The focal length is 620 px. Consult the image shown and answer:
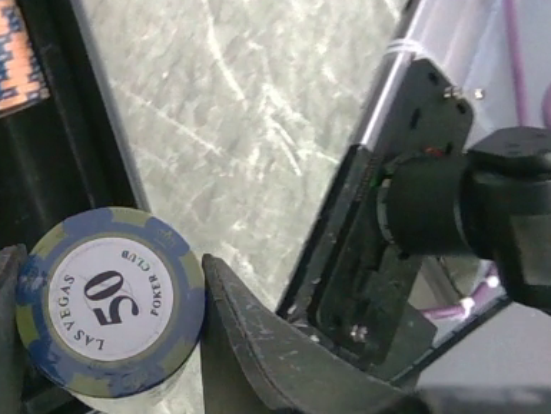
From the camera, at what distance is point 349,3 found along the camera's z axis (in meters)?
0.412

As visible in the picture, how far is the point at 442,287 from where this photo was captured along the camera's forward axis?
1.537 ft

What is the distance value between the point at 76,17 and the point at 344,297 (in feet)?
0.772

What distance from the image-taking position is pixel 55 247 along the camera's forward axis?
123mm

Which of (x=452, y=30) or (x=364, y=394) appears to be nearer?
(x=364, y=394)

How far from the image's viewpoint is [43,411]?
0.244 metres

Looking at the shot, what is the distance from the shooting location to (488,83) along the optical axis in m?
0.498

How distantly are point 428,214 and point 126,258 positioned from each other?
282 mm

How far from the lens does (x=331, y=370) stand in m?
0.083

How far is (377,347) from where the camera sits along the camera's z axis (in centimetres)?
41.3

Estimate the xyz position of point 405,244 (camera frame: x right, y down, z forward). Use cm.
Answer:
(7.7, 2.3, 40.6)

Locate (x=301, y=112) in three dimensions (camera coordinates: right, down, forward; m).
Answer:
(0.014, -0.057, 0.383)

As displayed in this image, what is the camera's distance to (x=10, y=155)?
25.0 centimetres

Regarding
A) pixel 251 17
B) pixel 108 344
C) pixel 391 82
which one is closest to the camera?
pixel 108 344

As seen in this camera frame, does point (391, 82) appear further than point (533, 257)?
Yes

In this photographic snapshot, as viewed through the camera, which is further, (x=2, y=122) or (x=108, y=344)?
(x=2, y=122)

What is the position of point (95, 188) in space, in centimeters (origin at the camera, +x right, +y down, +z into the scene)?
(-7.7, -0.8, 25.6)

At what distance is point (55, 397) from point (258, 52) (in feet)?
0.723

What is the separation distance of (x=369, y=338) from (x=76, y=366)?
0.312m

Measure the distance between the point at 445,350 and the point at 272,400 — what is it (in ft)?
1.363

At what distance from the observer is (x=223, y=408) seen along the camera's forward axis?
86 millimetres

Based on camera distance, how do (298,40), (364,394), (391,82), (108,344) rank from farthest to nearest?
(391,82), (298,40), (108,344), (364,394)

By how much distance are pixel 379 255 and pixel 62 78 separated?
24.0cm
